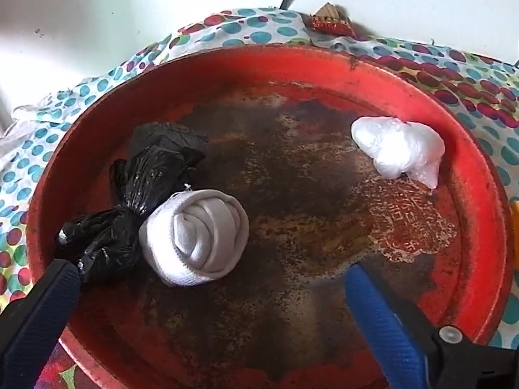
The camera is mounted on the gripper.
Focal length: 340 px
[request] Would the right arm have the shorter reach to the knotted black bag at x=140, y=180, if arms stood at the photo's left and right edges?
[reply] No.
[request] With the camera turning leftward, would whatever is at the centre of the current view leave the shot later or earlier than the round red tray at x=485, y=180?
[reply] Later.
